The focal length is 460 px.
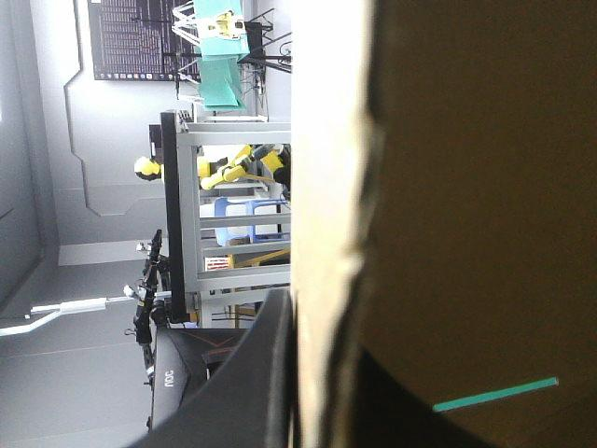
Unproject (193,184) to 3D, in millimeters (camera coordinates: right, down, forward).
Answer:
(-356, -59, 1625)

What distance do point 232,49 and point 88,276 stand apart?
2.734m

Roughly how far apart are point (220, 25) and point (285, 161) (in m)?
0.987

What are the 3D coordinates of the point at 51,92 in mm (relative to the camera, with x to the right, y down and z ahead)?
(-2189, -976, 4200)

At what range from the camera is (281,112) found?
4574 millimetres

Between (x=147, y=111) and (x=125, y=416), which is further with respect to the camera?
(x=147, y=111)

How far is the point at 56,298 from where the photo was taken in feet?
13.674

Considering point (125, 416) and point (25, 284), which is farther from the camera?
point (25, 284)

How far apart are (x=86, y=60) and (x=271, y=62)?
71.90 inches

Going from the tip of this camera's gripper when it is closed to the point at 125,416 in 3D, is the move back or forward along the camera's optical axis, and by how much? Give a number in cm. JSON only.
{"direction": "forward", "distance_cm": 258.9}

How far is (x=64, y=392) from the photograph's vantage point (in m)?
2.865

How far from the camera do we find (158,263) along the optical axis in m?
1.957

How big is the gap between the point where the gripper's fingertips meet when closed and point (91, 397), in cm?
319.7

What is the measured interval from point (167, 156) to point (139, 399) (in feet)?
6.339

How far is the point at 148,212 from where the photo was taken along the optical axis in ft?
15.507

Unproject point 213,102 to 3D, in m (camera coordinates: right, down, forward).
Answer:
(-0.597, -0.724, 3.380)

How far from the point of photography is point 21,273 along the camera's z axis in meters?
4.364

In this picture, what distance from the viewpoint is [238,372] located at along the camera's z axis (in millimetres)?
78

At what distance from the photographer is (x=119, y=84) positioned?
4.278 meters

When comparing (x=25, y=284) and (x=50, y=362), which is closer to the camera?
(x=50, y=362)

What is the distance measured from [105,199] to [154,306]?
3159 millimetres

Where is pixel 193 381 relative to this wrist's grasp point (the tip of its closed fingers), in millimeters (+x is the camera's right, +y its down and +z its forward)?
(-307, 514, 1283)

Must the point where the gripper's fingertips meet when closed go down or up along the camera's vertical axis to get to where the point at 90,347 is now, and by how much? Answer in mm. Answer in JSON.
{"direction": "down", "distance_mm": 986}

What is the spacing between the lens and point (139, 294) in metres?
1.761

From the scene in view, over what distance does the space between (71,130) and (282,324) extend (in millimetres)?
4746
